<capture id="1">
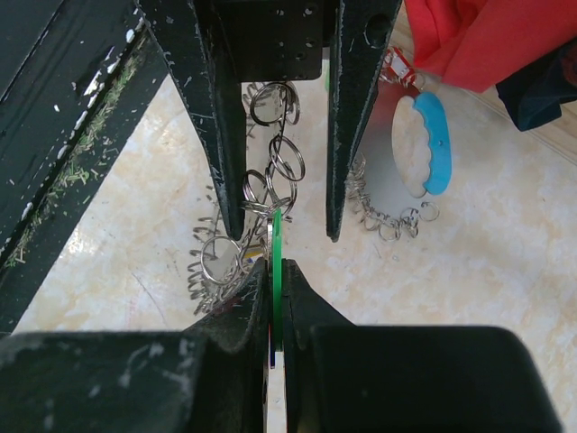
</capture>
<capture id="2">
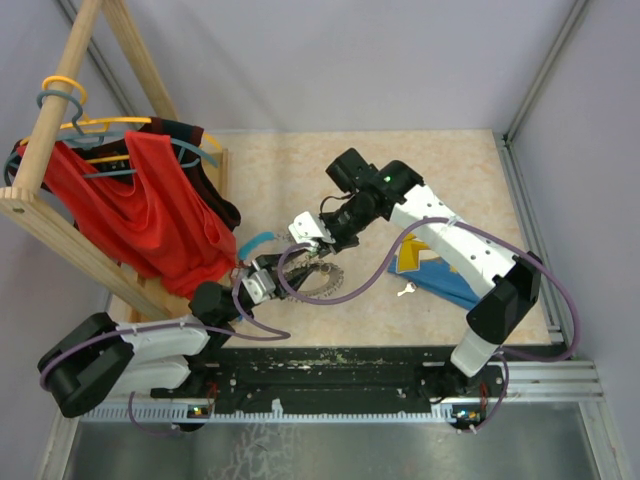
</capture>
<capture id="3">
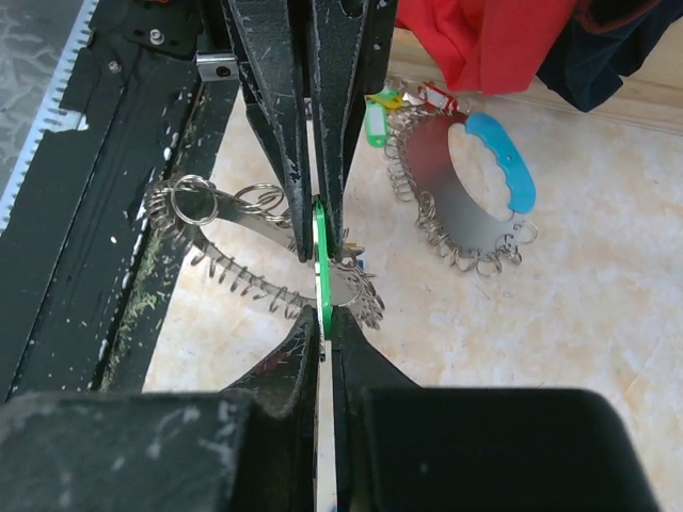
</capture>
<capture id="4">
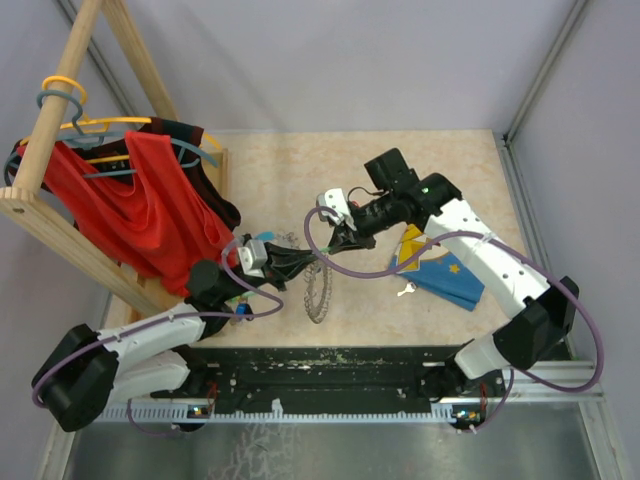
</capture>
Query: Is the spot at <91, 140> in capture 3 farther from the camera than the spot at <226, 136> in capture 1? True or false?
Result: true
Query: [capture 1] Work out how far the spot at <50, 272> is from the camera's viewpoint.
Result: 13.1 inches
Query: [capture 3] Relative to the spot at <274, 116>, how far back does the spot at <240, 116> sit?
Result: 11.2 inches
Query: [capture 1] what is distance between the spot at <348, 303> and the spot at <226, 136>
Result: 12.2 inches
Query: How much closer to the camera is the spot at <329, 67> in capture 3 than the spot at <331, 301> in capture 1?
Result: 10.7 inches
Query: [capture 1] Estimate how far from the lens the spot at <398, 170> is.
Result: 15.7 inches
